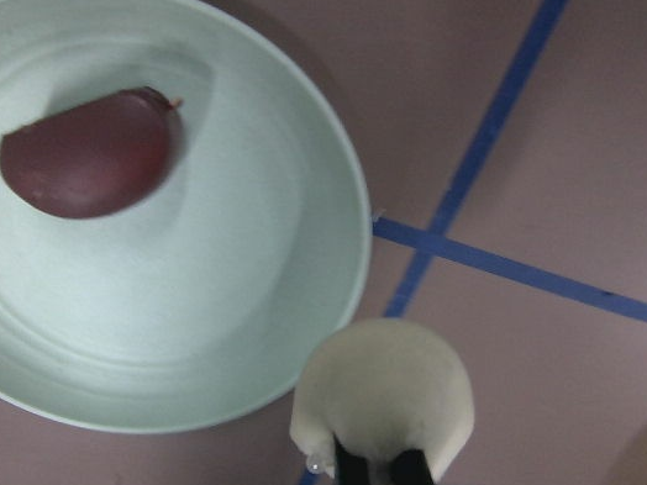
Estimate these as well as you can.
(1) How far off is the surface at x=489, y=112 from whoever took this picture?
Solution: 24.2 cm
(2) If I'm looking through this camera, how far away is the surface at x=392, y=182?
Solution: 25.3 cm
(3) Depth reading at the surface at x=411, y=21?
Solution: 22.5 cm
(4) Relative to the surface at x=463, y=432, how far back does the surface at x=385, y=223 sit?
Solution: 10.5 cm
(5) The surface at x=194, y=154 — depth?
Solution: 24.0 cm
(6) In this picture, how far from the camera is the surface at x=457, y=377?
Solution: 15.9 cm
